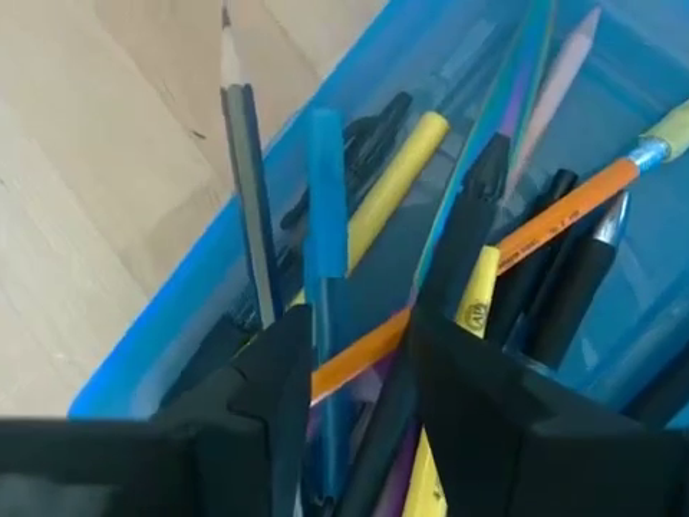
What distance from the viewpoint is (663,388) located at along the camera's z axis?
0.416ft

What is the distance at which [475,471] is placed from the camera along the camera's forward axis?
0.240ft

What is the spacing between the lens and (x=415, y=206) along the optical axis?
138 millimetres

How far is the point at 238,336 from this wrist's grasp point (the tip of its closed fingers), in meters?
0.046

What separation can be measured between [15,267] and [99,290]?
0.114ft

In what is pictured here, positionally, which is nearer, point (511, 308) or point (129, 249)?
point (511, 308)

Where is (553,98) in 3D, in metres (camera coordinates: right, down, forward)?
(0.056, -0.043, 0.126)

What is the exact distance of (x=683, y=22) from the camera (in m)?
0.131

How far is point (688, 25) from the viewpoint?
0.131 metres

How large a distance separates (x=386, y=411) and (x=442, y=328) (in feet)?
0.094

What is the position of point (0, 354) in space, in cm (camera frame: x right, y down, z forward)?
(-12.7, 3.5, 16.3)

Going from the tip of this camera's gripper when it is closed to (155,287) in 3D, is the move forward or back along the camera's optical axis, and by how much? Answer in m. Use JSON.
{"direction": "forward", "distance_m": 0.048}

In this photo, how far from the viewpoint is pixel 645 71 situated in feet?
0.438

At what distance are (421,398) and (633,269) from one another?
76mm

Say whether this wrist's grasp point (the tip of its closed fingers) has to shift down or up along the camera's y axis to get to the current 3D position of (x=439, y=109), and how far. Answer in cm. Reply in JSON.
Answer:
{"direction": "up", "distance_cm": 6.2}

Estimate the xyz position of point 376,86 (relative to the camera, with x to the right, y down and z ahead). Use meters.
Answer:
(0.010, -0.051, 0.139)

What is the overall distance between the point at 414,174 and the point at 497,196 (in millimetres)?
26

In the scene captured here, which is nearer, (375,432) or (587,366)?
(375,432)

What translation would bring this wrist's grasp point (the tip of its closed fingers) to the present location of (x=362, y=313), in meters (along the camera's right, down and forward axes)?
(0.001, -0.002, 0.026)

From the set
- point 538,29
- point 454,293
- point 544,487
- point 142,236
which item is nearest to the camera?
point 544,487

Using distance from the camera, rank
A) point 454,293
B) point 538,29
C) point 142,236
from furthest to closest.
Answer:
point 142,236
point 538,29
point 454,293

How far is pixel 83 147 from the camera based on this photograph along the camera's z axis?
0.159m

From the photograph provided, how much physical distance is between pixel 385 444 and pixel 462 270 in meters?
0.044

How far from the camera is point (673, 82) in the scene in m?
0.132

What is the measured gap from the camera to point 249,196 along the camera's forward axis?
0.407 feet

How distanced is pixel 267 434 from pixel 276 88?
0.121 m

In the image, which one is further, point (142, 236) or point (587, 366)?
point (142, 236)
